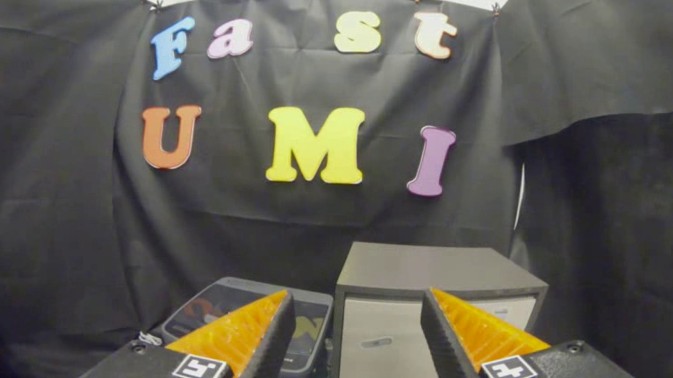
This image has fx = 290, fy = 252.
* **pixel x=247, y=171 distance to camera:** 94.1 centimeters
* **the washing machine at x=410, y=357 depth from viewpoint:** 44.2 centimeters
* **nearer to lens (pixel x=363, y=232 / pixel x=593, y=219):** pixel x=593, y=219
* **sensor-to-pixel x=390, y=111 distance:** 90.4 centimeters
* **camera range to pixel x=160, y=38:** 92.8 centimeters
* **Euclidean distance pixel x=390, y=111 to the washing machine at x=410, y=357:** 80.7 centimeters
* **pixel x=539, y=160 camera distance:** 81.6 centimeters
